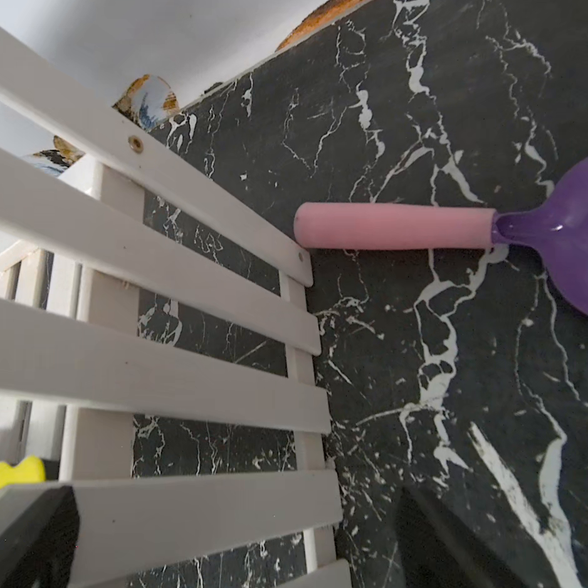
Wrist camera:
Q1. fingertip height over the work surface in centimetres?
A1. ~13.1 cm

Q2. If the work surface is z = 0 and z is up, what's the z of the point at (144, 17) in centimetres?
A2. ~7.0 cm

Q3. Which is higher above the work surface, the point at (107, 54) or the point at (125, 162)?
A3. The point at (125, 162)

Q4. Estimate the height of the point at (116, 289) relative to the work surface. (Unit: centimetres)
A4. ~14.0 cm

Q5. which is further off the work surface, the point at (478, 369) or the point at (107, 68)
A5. The point at (107, 68)

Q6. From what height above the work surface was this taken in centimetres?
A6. ~21.5 cm

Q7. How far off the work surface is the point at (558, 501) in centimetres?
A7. ~0.0 cm

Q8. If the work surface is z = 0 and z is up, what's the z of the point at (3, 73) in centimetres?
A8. ~18.8 cm

